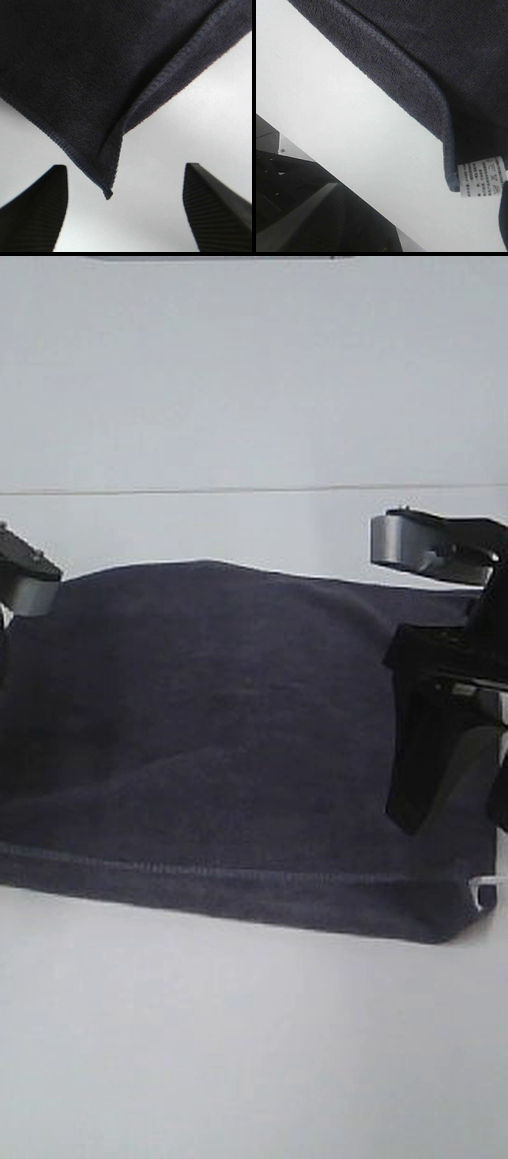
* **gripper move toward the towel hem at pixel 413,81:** 0.00 metres left, 0.04 metres up, 0.06 metres forward.
